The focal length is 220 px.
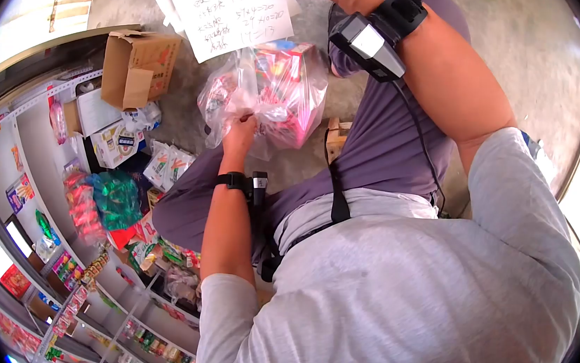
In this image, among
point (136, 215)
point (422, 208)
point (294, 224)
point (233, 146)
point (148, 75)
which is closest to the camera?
point (422, 208)

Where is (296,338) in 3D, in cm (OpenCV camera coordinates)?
(0.6, 14.3, 15.9)

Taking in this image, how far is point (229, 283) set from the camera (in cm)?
26.5

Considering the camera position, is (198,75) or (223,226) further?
(198,75)

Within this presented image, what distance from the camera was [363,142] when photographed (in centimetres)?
31.7

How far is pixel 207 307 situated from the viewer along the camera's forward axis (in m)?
0.25

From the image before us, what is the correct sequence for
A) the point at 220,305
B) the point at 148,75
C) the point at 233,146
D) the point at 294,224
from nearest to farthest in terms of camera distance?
the point at 220,305
the point at 294,224
the point at 233,146
the point at 148,75

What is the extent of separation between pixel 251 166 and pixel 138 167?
2.268 feet

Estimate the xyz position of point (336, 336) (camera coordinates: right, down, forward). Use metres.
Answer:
(0.041, 0.139, 0.155)

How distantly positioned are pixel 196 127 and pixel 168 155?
9.65 inches

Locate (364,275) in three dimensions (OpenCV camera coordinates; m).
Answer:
(0.080, 0.101, 0.208)

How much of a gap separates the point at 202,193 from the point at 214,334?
0.37m

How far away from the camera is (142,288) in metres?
1.84

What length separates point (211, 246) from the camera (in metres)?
0.32

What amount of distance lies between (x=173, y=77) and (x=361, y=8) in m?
0.96

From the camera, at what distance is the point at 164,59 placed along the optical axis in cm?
69.4

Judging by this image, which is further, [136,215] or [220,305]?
[136,215]

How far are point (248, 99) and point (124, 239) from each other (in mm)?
1376

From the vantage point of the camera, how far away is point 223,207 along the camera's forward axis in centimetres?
35.6

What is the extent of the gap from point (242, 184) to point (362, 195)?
220 mm

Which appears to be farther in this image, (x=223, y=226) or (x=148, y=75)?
(x=148, y=75)

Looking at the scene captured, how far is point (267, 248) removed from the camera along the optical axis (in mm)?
443

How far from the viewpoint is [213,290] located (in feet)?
0.86
